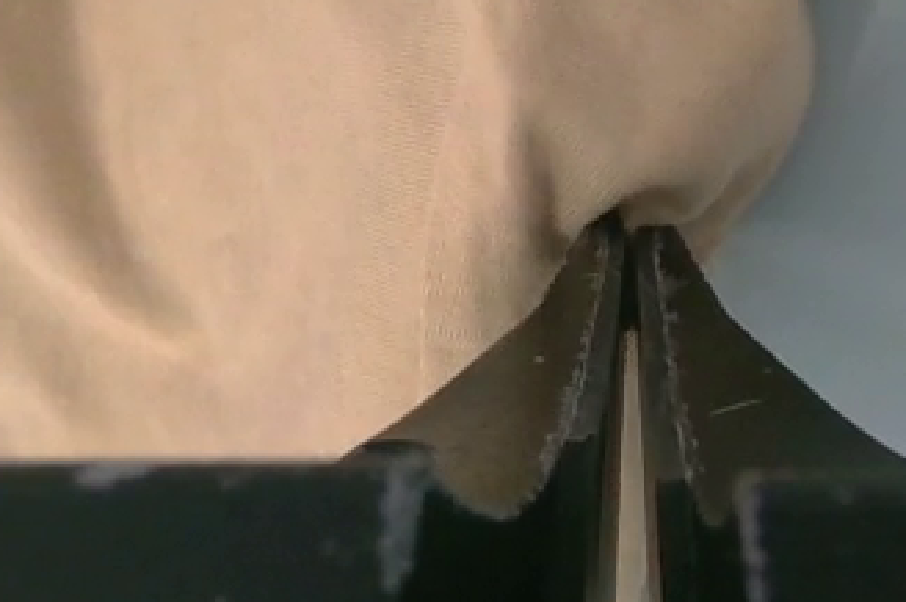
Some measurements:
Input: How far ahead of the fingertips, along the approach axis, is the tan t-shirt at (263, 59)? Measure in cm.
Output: 7.4 centimeters
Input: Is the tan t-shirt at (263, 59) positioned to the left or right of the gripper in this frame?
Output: Left
